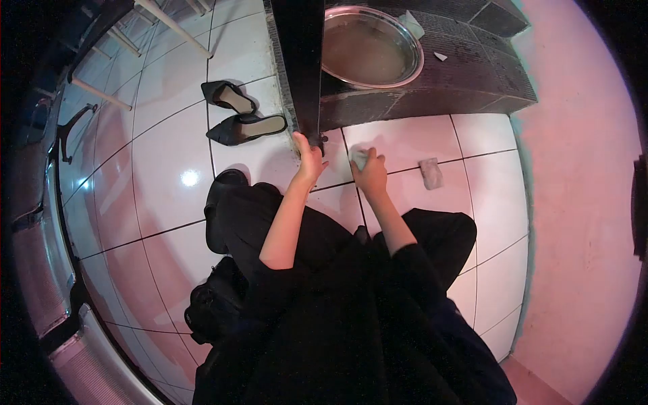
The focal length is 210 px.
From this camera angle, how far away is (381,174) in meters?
0.472

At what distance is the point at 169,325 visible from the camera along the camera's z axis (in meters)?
0.550

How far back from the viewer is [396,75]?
0.338 metres

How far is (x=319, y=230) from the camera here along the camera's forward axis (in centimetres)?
49.1

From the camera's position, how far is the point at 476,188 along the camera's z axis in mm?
607

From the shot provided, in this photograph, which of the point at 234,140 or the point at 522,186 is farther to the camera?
the point at 522,186

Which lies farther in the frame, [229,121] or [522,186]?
[522,186]

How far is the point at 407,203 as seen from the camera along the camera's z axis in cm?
59.0

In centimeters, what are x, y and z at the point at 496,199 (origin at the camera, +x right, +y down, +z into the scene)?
(64.2, -3.2, 61.0)

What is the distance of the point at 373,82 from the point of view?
33.6cm

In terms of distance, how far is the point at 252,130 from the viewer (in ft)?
1.770

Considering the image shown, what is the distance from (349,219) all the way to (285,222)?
0.237m

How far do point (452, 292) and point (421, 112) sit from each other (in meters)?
0.634

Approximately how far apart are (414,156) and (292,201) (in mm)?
409

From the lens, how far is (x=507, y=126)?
0.612 m

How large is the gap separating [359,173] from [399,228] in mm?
169

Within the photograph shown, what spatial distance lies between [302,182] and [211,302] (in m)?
0.435

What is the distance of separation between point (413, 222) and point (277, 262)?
382mm

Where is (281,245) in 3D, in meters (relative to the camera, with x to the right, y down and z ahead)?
(-0.085, 0.066, 0.357)

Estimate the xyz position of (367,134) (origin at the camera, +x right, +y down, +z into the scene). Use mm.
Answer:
(112, -217, 578)
